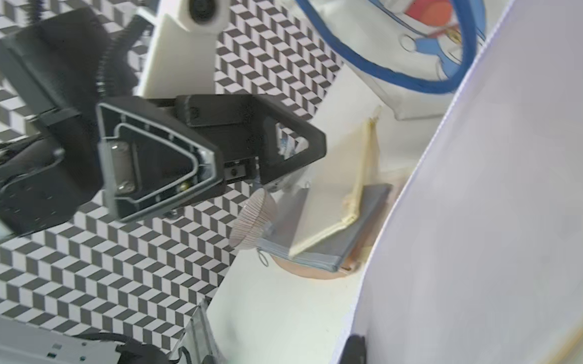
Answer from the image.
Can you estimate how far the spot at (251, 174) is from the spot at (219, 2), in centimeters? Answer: The distance is about 11.6 cm.
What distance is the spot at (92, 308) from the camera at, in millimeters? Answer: Depth: 718 mm.
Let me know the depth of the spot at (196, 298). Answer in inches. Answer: Close to 31.3 in.
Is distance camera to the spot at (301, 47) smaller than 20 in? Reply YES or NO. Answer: NO
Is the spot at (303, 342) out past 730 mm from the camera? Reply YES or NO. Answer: NO
